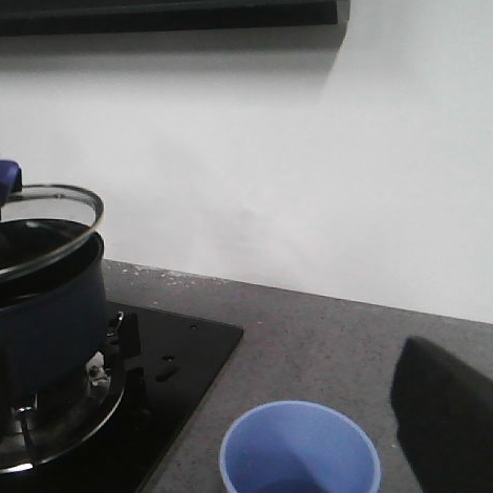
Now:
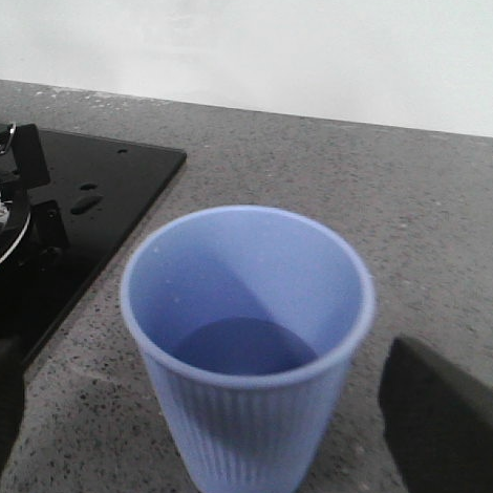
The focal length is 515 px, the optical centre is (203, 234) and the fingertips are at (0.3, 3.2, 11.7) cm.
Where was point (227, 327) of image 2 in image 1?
[283, 487]
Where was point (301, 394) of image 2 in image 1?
out of view
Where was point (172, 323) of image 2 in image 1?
[246, 482]
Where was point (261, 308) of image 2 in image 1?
[307, 474]
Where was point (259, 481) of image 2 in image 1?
out of view
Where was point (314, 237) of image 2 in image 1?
[341, 427]
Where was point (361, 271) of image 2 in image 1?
[372, 454]
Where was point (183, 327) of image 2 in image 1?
[253, 485]
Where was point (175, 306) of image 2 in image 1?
[248, 470]
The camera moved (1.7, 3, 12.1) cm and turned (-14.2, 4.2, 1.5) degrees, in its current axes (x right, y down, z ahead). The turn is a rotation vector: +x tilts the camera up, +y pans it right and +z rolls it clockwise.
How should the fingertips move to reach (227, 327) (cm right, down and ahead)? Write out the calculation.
Match in image 1: (283, 487)
Lens distortion: small, but the parallax is too slight for a reliable depth
Estimated depth ≈ 22.5 cm
Right of the camera = (x − centre x) × depth ÷ focal length = (227 − 203) × 22.5 ÷ 515 = 1.0 cm
Down from the camera = (y − centre y) × depth ÷ focal length = (327 − 234) × 22.5 ÷ 515 = 4.1 cm
From the fingertips = (right, down, depth) − fingertips = (1.0, 4.1, 22.5) − (0.3, 3.2, 11.7) = (0.7, 0.9, 10.8) cm
Between the fingers? no
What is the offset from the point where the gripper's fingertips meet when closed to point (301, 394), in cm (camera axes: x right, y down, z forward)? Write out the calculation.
Match in image 1: out of view, so can't triangulate
Estimated depth ≈ 15.2 cm
Right of the camera = (x − centre x) × depth ÷ focal length = (301 − 203) × 15.2 ÷ 515 = 2.9 cm
Down from the camera = (y − centre y) × depth ÷ focal length = (394 − 234) × 15.2 ÷ 515 = 4.7 cm
From the fingertips = (right, down, depth) − fingertips = (2.9, 4.7, 15.2) − (0.3, 3.2, 11.7) = (2.6, 1.5, 3.5) cm
Between the fingers? no
